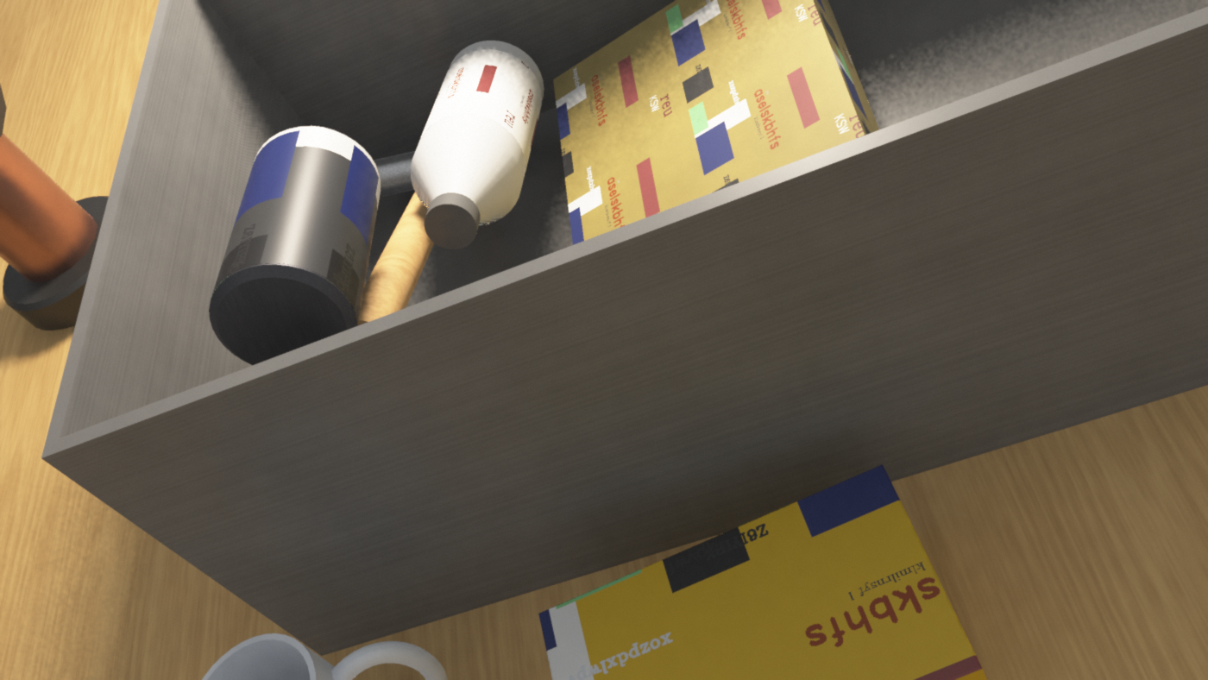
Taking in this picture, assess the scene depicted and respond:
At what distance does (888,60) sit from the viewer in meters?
0.781

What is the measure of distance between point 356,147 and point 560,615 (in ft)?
0.844

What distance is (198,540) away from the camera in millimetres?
579

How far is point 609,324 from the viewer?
492mm

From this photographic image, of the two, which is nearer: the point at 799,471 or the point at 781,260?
the point at 781,260

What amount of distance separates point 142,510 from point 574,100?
39.2 cm

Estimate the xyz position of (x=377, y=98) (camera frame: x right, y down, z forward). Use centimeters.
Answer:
(-16.5, -17.6, 87.1)

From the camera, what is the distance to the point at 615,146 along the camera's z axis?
0.745m

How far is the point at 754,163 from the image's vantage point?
662 millimetres

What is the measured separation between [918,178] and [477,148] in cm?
31.7

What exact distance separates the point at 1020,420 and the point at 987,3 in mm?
332

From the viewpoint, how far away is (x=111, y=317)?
0.587m

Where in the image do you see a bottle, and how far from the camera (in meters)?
[477,141], 0.697 meters

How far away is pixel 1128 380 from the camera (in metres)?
0.558

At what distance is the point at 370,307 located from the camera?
59.5 cm

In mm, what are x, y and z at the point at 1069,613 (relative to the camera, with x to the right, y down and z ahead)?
(206, 121, 529)

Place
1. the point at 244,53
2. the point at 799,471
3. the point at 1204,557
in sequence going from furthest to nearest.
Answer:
the point at 244,53 > the point at 799,471 > the point at 1204,557

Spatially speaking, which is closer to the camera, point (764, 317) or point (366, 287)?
point (764, 317)
